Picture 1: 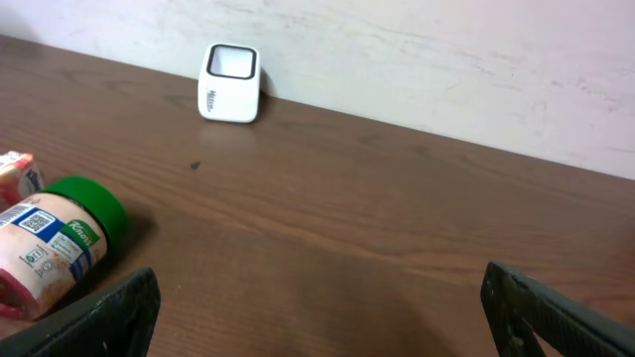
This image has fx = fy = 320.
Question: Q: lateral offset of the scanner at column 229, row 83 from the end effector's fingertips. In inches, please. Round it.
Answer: left 5

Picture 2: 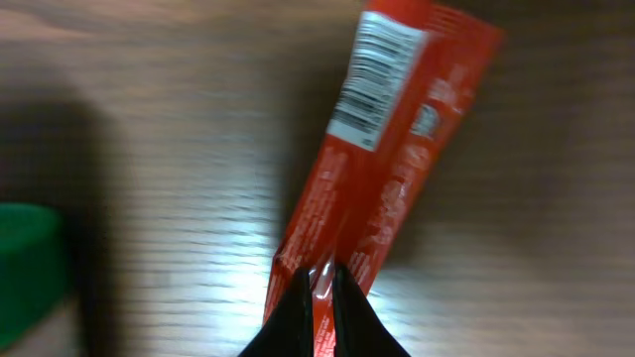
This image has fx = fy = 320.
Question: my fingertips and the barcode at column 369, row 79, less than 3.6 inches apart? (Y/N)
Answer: Y

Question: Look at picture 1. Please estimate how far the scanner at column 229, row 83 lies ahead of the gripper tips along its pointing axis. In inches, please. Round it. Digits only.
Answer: 16

